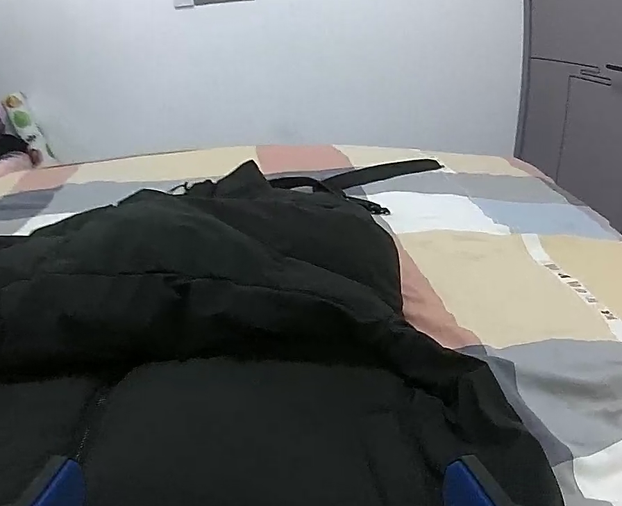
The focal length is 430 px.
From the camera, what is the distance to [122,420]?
227 mm

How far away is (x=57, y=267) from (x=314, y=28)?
1717mm

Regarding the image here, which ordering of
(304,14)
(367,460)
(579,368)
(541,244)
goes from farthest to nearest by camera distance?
(304,14)
(541,244)
(579,368)
(367,460)

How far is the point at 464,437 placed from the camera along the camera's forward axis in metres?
0.232

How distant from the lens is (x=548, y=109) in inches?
61.20

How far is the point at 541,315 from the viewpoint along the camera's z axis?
41.7cm

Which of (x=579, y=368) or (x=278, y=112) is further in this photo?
(x=278, y=112)

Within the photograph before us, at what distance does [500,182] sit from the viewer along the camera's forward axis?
830mm

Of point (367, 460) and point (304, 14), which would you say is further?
point (304, 14)

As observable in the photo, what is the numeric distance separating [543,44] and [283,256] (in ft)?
6.003

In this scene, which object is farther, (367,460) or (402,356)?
(402,356)

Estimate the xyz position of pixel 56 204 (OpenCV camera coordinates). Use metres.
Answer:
(-0.501, -0.118, 0.748)

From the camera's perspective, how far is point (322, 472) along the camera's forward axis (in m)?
0.205

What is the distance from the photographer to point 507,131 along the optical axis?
6.076 feet

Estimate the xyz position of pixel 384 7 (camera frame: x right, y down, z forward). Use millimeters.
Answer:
(336, -1073, 1619)

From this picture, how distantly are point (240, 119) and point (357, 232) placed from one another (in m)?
1.617

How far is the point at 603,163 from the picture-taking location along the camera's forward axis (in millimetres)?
1228

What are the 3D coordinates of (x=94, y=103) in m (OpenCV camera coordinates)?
(-0.972, -0.750, 1.744)

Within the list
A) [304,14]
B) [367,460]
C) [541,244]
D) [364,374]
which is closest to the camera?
[367,460]

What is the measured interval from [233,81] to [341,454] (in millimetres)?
1810

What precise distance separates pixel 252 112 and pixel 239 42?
334 millimetres

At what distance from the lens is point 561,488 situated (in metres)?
0.221

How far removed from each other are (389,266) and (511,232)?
1.089ft
